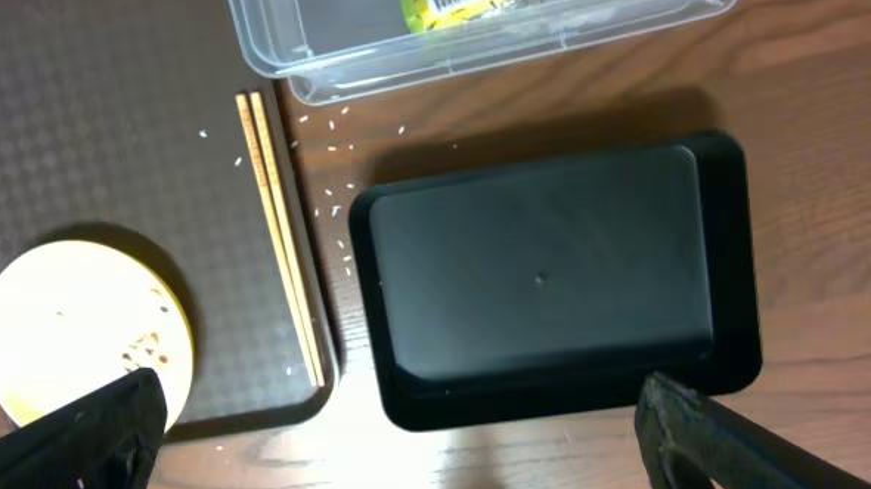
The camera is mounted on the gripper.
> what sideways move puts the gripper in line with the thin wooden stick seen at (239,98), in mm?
Left 121 mm
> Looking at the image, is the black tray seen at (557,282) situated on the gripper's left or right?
Right
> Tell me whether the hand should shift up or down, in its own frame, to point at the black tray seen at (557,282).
Down
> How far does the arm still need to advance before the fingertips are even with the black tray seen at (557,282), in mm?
251 mm
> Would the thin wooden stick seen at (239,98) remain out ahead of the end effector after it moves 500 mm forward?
No
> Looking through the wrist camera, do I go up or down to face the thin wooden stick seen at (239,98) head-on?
Up
